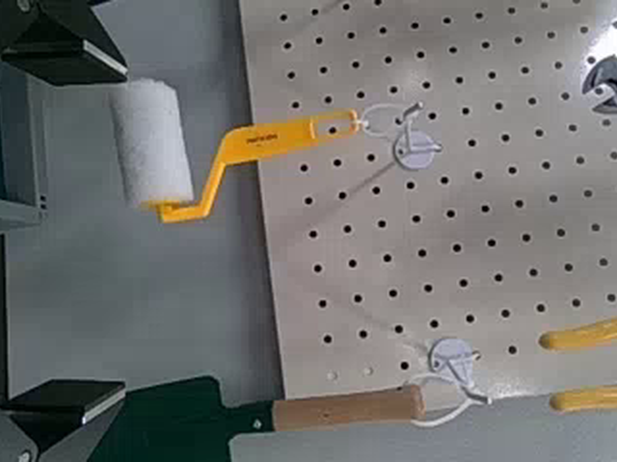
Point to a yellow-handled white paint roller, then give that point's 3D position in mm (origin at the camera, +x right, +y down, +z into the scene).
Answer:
[159, 145], at (-91, -53, 260)

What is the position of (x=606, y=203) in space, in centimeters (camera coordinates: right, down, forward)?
(24.7, -2.3, 33.3)

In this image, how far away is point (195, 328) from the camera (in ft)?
1.236

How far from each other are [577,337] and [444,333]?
4.09 inches

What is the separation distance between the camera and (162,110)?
26.4 centimetres

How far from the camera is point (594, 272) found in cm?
32.3

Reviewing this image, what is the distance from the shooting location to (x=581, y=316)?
31.8 cm

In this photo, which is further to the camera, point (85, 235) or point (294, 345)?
point (85, 235)

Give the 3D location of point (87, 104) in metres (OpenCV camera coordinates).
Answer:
(-0.219, -0.126, 0.422)

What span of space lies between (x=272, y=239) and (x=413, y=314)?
0.130 metres

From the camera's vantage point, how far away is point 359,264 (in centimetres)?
34.0

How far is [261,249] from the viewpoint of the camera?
382 millimetres

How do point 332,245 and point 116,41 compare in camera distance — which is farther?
point 116,41

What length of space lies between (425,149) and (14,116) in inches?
14.97

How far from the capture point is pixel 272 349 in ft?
1.207

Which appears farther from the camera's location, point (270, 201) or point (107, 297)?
point (107, 297)

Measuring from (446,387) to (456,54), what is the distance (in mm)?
290

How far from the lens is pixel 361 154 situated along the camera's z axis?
1.161 feet
